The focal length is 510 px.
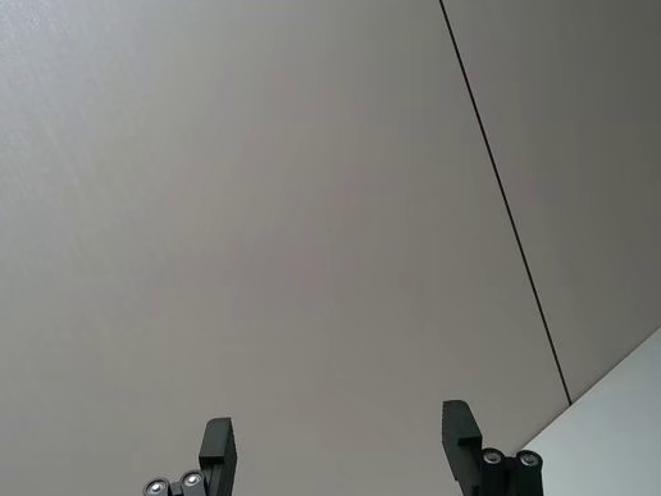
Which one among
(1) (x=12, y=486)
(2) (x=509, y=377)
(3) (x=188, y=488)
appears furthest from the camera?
(2) (x=509, y=377)

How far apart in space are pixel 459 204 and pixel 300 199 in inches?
7.30

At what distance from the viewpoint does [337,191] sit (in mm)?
467

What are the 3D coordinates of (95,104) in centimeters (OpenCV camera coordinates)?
(-17.4, -10.6, 36.9)

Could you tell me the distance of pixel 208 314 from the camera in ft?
1.333

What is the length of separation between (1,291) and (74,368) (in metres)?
0.073

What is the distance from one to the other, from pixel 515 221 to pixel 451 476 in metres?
0.287

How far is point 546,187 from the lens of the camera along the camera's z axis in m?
0.602

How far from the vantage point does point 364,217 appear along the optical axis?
48.0cm

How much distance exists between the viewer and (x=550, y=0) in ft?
1.986

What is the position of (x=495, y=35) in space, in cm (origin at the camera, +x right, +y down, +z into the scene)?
(18.2, -23.5, 56.4)

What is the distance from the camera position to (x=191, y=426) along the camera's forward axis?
1.301 ft

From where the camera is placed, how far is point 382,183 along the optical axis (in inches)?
19.33

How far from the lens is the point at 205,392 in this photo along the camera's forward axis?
0.403 meters

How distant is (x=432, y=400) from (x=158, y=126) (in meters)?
0.367

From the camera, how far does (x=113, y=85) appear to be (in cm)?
37.6

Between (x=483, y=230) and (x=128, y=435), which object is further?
(x=483, y=230)

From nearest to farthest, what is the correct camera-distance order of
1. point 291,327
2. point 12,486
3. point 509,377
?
point 12,486, point 291,327, point 509,377

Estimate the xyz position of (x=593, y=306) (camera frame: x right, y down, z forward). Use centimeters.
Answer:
(33.1, 7.4, 63.8)

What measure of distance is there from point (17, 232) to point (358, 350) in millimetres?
296

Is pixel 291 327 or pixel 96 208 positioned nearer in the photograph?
pixel 96 208

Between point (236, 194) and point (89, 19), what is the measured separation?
0.547 feet

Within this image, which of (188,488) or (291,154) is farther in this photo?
(291,154)
